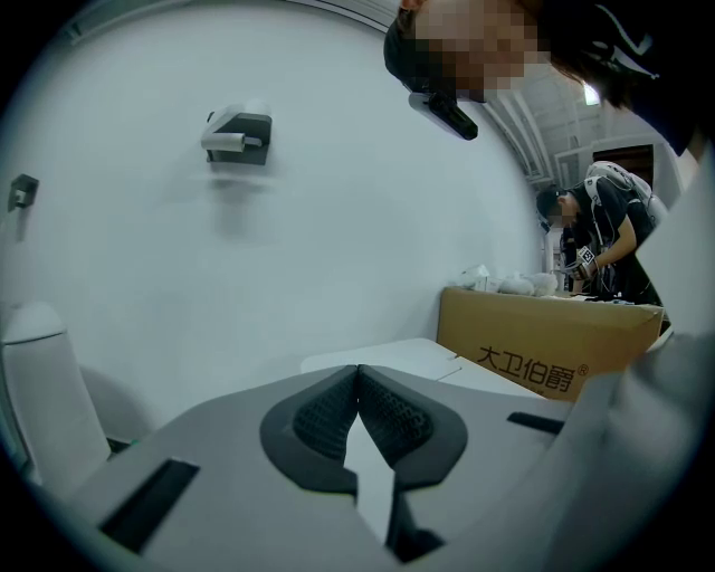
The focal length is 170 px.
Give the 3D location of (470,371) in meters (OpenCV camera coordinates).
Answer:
(0.263, 0.206, 0.329)

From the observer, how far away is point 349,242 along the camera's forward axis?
0.526 meters

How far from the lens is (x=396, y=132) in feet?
1.873

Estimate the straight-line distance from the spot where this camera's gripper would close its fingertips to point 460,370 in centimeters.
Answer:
35.7

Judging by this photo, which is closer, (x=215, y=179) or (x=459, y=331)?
(x=215, y=179)

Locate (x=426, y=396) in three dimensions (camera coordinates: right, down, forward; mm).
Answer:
(31, 52, 67)

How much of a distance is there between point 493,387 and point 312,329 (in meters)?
0.488

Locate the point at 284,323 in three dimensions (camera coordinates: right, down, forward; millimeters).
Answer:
(-217, 113, 459)

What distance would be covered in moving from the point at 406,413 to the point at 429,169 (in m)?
0.894

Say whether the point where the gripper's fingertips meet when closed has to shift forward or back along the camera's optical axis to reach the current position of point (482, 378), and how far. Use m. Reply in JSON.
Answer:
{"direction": "forward", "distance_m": 0.189}

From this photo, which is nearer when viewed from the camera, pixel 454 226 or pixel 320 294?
pixel 320 294

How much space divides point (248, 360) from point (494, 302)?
82.8 centimetres

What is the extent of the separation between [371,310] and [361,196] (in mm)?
394

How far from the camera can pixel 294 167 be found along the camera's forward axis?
1.409 ft

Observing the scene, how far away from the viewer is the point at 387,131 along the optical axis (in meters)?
0.552

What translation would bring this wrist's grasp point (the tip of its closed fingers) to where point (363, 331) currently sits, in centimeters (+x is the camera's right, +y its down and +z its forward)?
(0.7, 11.1, 46.6)

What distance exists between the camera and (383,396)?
79 millimetres

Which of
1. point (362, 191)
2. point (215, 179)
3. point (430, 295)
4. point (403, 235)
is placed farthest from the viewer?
point (430, 295)

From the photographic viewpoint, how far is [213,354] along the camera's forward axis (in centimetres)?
37.1

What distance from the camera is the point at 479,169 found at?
0.876 meters

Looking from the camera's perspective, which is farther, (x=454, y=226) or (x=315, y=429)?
(x=454, y=226)

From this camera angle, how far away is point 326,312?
1.683 ft

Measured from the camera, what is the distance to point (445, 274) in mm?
741

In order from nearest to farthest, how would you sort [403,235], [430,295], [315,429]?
[315,429] < [403,235] < [430,295]

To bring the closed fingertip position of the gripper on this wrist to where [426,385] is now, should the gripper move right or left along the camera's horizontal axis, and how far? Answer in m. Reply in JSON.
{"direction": "right", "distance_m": 0.027}

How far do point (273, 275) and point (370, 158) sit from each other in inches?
20.72

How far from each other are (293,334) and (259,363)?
0.137m
